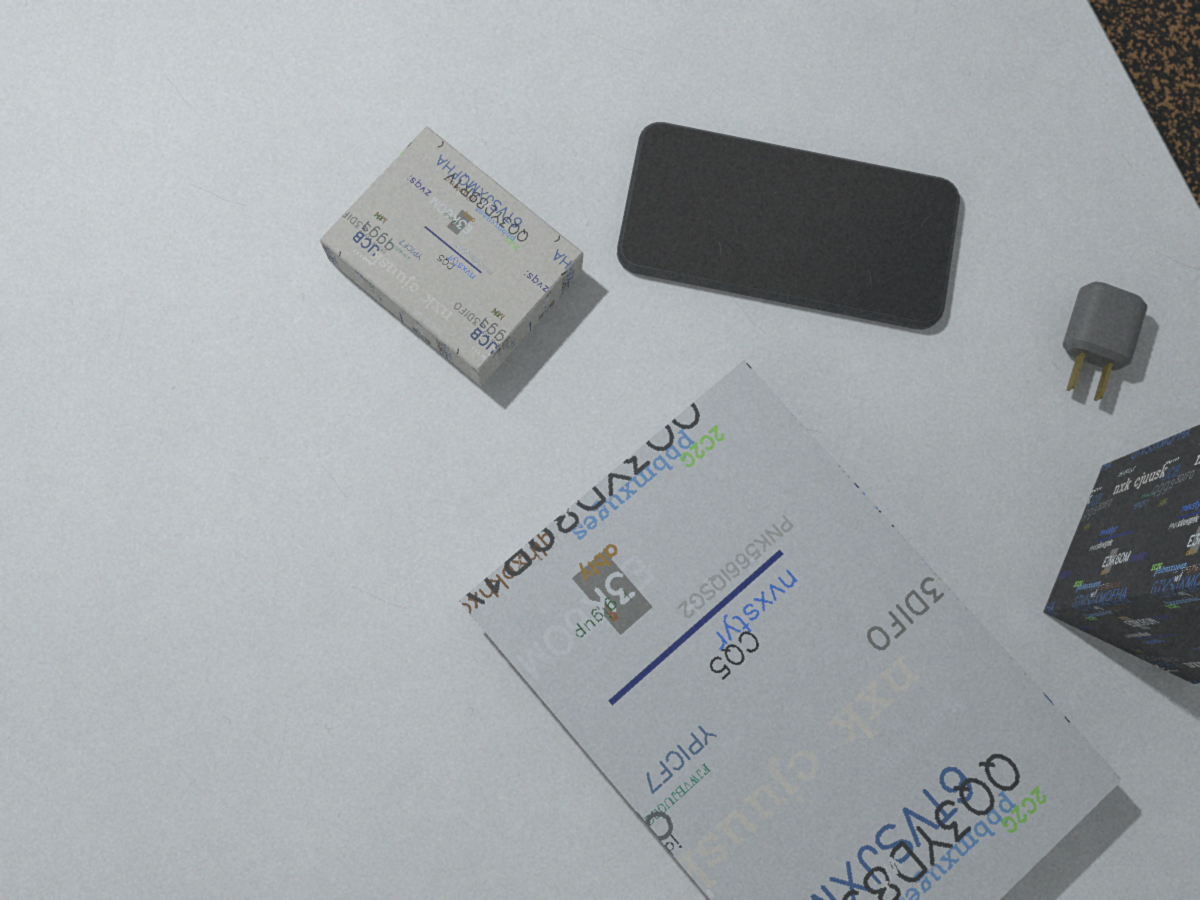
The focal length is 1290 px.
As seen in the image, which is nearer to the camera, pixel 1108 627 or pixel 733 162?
pixel 1108 627

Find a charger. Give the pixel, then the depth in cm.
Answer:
(1103,330), 55.8 cm

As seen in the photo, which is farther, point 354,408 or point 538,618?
point 354,408

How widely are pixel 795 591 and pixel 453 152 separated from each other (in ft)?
0.769

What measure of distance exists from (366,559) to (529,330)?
12.1 centimetres

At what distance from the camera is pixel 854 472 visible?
56.0 centimetres

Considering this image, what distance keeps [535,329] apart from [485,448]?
0.057 metres

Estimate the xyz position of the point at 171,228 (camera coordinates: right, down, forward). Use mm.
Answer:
(-188, -97, 567)

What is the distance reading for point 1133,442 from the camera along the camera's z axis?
568 mm

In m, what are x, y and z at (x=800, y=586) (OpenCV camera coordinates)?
(0.082, 0.056, 0.525)

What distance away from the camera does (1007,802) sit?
512 mm

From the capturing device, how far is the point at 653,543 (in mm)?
526

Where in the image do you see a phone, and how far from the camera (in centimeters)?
(789, 225), 57.2 centimeters

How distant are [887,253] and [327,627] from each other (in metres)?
0.292

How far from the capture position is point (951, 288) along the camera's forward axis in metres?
0.578

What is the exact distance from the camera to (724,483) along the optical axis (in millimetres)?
532

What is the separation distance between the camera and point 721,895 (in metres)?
0.501

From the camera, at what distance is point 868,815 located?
50.9 centimetres
